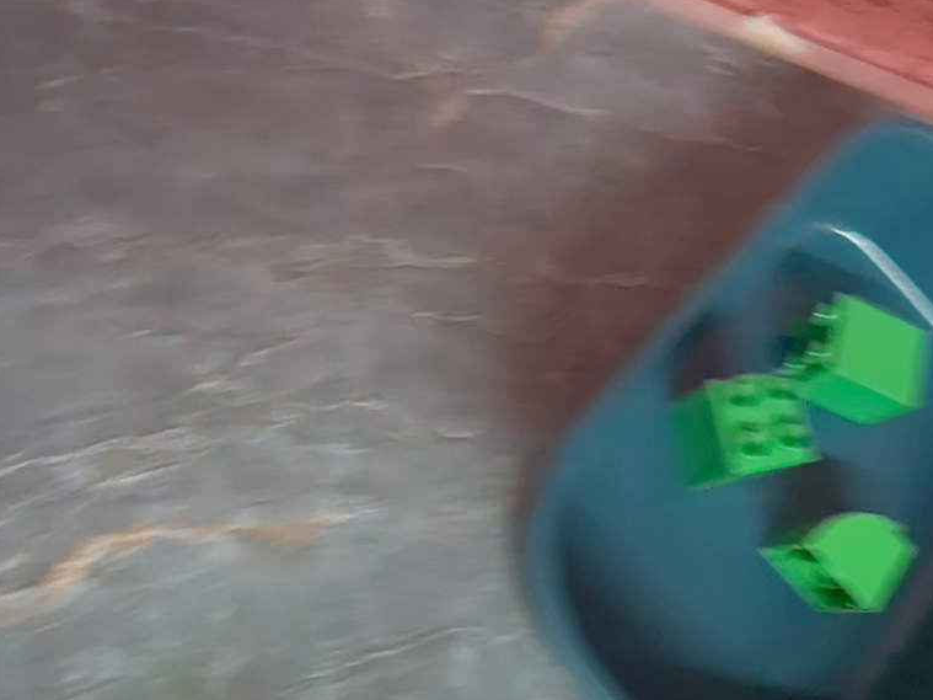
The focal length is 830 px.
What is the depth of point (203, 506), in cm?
27.1
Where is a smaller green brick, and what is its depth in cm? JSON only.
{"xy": [738, 418], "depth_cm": 28.8}
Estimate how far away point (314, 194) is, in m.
0.312
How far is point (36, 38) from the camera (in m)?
0.300
